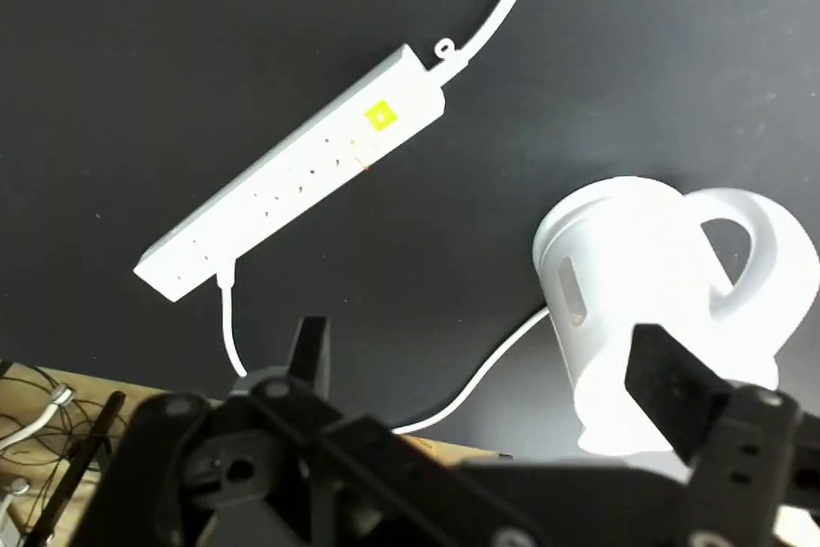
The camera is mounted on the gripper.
Can you tell whether the white power strip near column 392, row 103 is broader than 20 millimetres?
Yes
What's the camera depth reading for the white power strip near column 392, row 103? A rough figure will do. Write numbers in words.
Four hundred twelve millimetres
